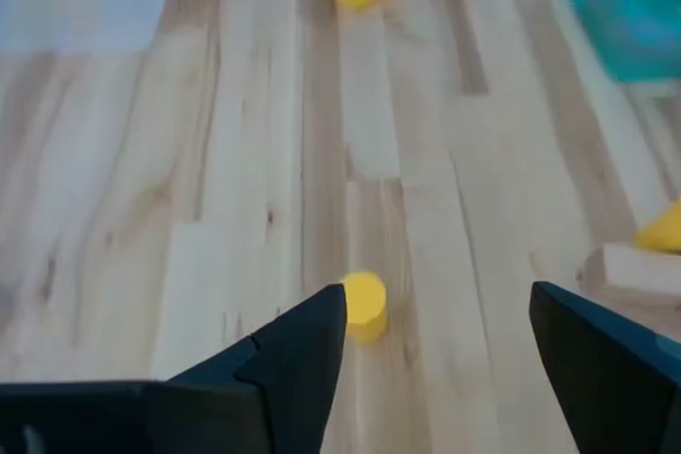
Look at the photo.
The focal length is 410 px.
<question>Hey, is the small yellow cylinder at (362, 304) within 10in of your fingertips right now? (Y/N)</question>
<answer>Y</answer>
